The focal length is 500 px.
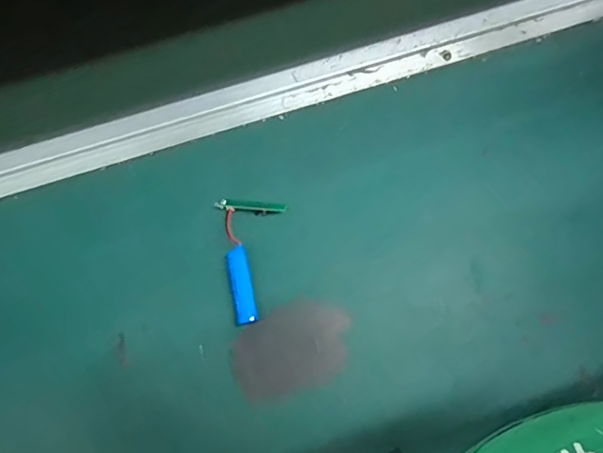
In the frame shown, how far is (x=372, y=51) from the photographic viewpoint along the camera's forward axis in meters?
0.50

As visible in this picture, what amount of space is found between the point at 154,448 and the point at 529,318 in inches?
13.69

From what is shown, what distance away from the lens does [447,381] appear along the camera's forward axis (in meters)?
0.43

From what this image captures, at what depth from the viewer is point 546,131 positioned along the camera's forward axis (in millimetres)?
497

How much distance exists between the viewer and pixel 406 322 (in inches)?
17.78

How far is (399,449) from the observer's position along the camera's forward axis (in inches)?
16.42

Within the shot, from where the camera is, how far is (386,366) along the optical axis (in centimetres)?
44.1

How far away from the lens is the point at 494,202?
475mm

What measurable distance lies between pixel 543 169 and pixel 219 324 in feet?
1.12

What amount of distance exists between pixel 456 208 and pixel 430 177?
38 millimetres

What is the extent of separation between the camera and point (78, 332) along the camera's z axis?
442 mm

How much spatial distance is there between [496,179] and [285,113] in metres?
0.21

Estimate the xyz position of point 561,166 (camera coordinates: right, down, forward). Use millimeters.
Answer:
(252, -58, 488)

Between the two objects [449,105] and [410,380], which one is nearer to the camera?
[410,380]

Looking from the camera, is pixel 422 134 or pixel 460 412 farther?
pixel 422 134

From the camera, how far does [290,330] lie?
0.44 m

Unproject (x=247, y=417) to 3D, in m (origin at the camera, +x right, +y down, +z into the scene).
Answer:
(-0.046, 0.163, 0.423)

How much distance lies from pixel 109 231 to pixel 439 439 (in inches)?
13.60

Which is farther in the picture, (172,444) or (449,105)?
(449,105)

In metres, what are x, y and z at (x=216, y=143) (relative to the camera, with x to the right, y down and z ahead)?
(-0.084, -0.082, 0.489)

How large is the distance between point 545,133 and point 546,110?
24 mm
